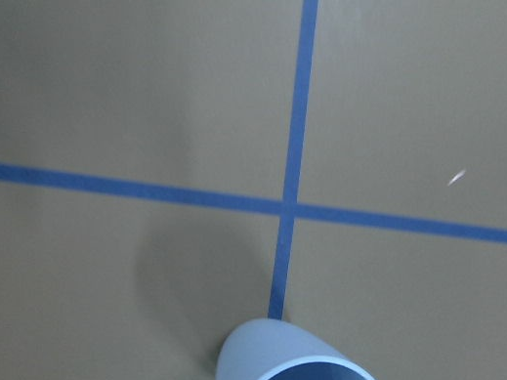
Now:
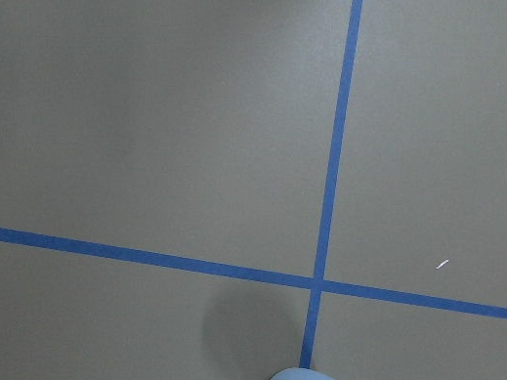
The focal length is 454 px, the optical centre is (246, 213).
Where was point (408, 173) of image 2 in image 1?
[409, 58]
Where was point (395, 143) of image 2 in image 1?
[390, 16]
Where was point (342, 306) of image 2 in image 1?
[323, 237]
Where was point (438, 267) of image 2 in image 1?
[449, 182]
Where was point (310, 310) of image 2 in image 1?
[280, 243]
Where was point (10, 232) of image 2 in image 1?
out of view
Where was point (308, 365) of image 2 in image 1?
[279, 315]
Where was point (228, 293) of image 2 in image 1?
[167, 224]
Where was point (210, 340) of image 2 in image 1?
[147, 286]
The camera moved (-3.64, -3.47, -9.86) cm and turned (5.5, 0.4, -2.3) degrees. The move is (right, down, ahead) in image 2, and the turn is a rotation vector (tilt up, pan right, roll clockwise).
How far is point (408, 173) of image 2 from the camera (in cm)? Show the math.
Match in image 1: (409, 58)
Lens distortion: small
Without the rotation = (409, 58) rotated by (-5.5, -0.4, 2.3) degrees = (406, 112)
Disparity in y = 112 - 173 = -61 px
Pixels from centre = 112 - 213 = -101 px
Depth = (focal length × move down - pixels from centre × move ahead) / disparity = (454 × (-3.47) - (-101) × (-9.86)) / (-61) = (-1575.38 - 995.86) / (-61) = -2571.24 / (-61) = 42.2 cm
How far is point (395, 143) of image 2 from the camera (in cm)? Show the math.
Match in image 1: (390, 16)
Lens distortion: small
Without the rotation = (390, 16) rotated by (-5.5, -0.4, 2.3) degrees = (388, 72)
Disparity in y = 72 - 143 = -71 px
Pixels from centre = 72 - 213 = -141 px
Depth = (focal length × move down - pixels from centre × move ahead) / disparity = (454 × (-3.47) - (-141) × (-9.86)) / (-71) = (-1575.38 - 1390.26) / (-71) = -2965.64 / (-71) = 41.8 cm
